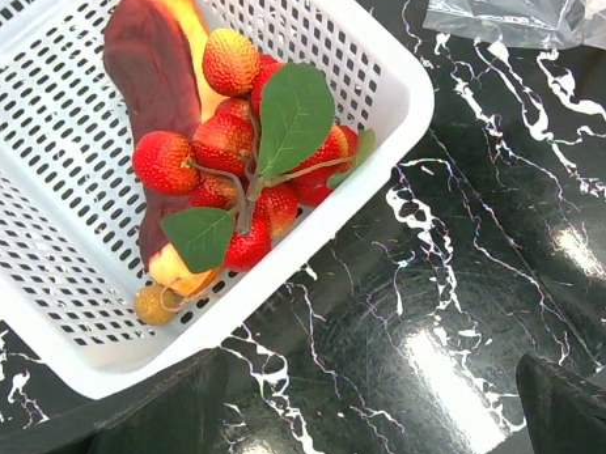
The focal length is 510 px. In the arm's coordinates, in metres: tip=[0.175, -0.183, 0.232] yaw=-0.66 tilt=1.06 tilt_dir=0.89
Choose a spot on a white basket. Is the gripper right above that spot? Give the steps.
White basket: pixel (50, 195)
Going straight down, the gripper lands at: (361, 384)
Gap right in the picture ~ -0.235 m
Gap up in the picture ~ 0.134 m
Picture right, in the arm's axes = (cos(yaw), sin(yaw)) = (cos(-0.66), sin(-0.66)) = (0.790, -0.613)
Picture up, in the arm's axes = (-sin(yaw), cos(yaw)) = (0.613, 0.790)
Move = gap right * picture right + gap up * picture up = -0.235 * (0.790, -0.613) + 0.134 * (0.613, 0.790) = (-0.104, 0.250) m
Target = tip + move = (0.175, -0.183) + (-0.104, 0.250) = (0.071, 0.067) m
Length of the move = sqrt((-0.104)**2 + 0.250**2) = 0.271 m
Lined up (within 0.02 m)? 0.271 >= 0.02, so no
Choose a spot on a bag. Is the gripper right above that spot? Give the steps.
Bag: pixel (515, 12)
Going straight down, the gripper lands at: (361, 384)
Gap right in the picture ~ 0.119 m
Gap up in the picture ~ 0.302 m
Picture right, in the arm's axes = (cos(yaw), sin(yaw)) = (cos(-0.66), sin(-0.66)) = (0.790, -0.613)
Picture up, in the arm's axes = (-sin(yaw), cos(yaw)) = (0.613, 0.790)
Move = gap right * picture right + gap up * picture up = 0.119 * (0.790, -0.613) + 0.302 * (0.613, 0.790) = (0.279, 0.166) m
Target = tip + move = (0.175, -0.183) + (0.279, 0.166) = (0.454, -0.017) m
Length of the move = sqrt(0.279**2 + 0.166**2) = 0.325 m
Lined up (within 0.02 m)? 0.325 >= 0.02, so no
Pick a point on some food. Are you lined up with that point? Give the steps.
Food: pixel (229, 58)
Going straight down, the gripper lands at: (361, 384)
Gap right in the picture ~ -0.084 m
Gap up in the picture ~ 0.184 m
Picture right, in the arm's axes = (cos(yaw), sin(yaw)) = (cos(-0.66), sin(-0.66)) = (0.790, -0.613)
Picture up, in the arm's axes = (-sin(yaw), cos(yaw)) = (0.613, 0.790)
Move = gap right * picture right + gap up * picture up = -0.084 * (0.790, -0.613) + 0.184 * (0.613, 0.790) = (0.046, 0.197) m
Target = tip + move = (0.175, -0.183) + (0.046, 0.197) = (0.221, 0.014) m
Length of the move = sqrt(0.046**2 + 0.197**2) = 0.202 m
Lined up (within 0.02 m)? 0.202 >= 0.02, so no
